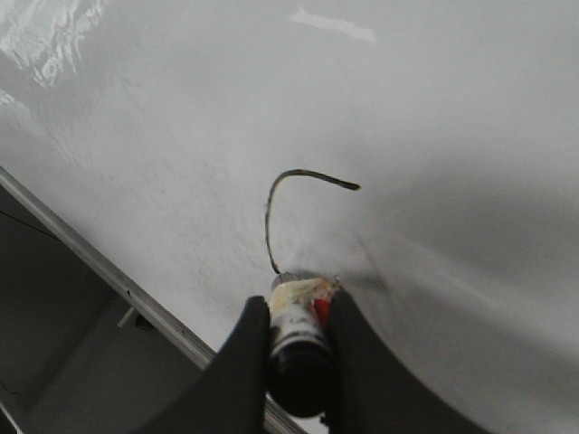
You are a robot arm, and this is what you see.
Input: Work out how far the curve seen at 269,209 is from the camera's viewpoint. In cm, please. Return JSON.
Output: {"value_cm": 22.0}
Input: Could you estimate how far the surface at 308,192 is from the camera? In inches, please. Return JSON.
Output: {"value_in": 7.9}
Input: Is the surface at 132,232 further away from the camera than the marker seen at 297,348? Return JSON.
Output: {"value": true}
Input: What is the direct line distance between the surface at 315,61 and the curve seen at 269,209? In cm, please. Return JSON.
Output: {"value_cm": 7.6}
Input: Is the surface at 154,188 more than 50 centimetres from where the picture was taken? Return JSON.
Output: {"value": false}
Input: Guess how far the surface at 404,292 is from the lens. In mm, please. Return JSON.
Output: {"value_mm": 188}
